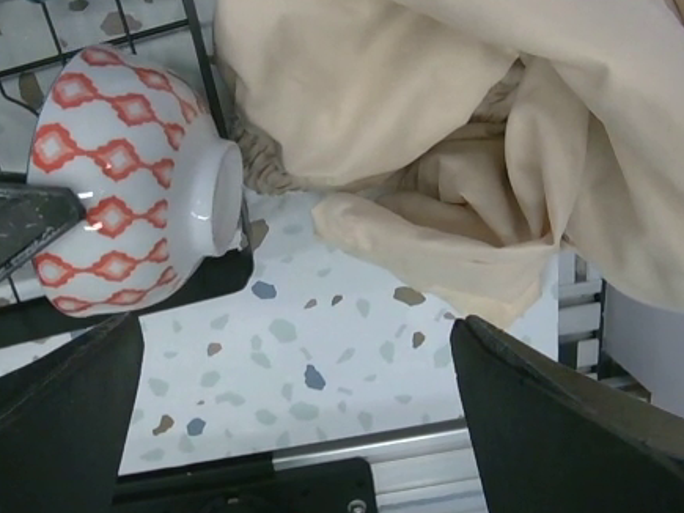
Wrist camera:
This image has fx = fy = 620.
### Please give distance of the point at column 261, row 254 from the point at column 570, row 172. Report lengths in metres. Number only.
0.188

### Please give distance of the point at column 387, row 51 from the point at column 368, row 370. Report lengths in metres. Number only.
0.220

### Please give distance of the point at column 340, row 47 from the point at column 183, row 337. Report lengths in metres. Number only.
0.213

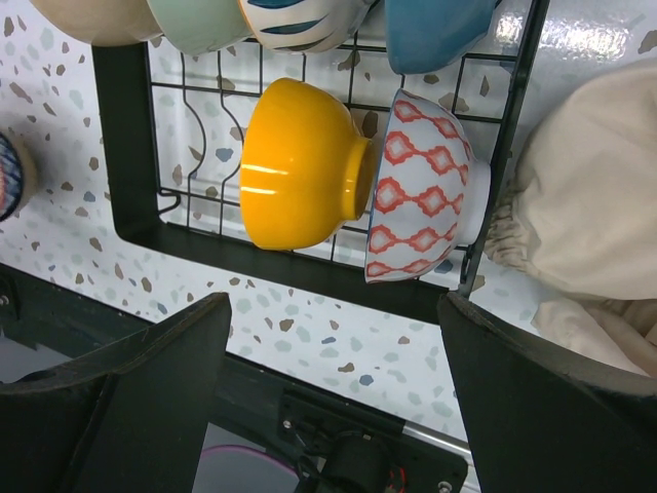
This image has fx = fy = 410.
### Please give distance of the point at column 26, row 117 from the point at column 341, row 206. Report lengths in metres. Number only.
0.400

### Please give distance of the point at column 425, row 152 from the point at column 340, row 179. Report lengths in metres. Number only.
0.055

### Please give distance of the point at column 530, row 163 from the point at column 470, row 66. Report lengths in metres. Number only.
0.090

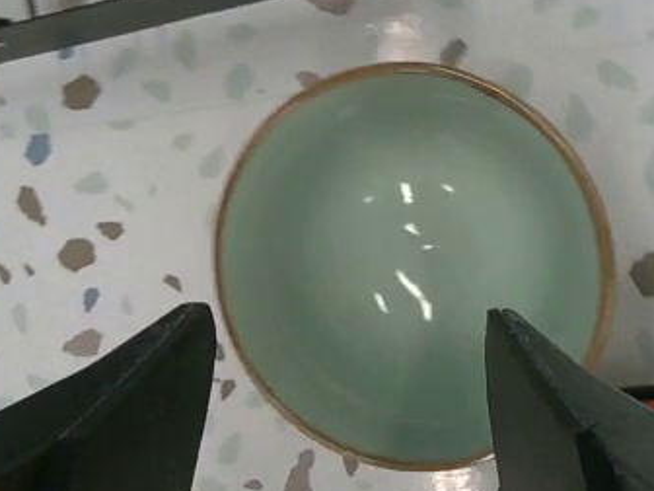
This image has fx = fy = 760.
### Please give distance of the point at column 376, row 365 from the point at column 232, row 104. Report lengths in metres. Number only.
0.129

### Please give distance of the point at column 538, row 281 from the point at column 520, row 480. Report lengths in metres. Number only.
0.129

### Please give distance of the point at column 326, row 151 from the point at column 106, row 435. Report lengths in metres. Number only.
0.155

